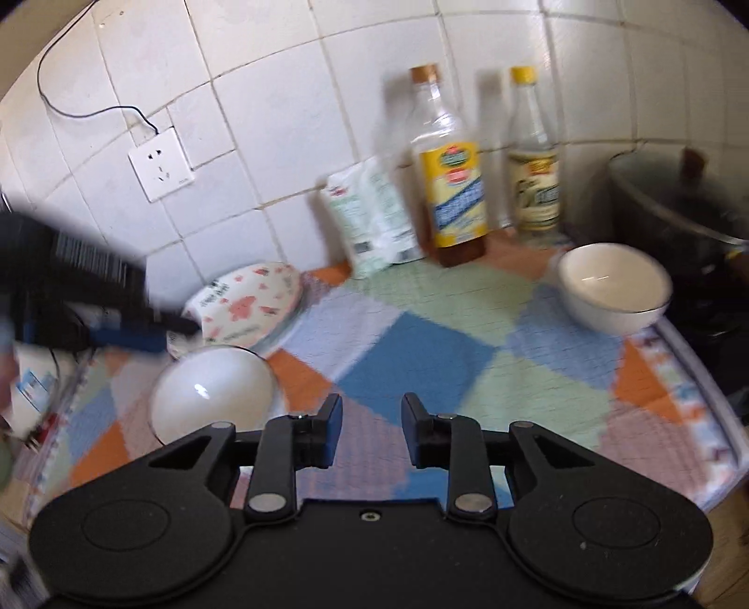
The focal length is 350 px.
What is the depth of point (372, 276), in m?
0.49
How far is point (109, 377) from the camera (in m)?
0.48
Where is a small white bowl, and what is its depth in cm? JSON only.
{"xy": [614, 288], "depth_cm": 30.8}
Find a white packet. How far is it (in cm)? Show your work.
Location: (360, 195)
Edges: (339, 229), (404, 204)
Span in pixels = √((404 - 339)² + (229 - 204)²) = 70 px
Real span ≈ 9.4 cm
Depth = focal length · real span / span in pixels = 350 · 9.4 / 70 = 47.0 cm
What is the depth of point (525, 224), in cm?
43.2
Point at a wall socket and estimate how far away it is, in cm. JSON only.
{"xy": [159, 163], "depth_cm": 40.3}
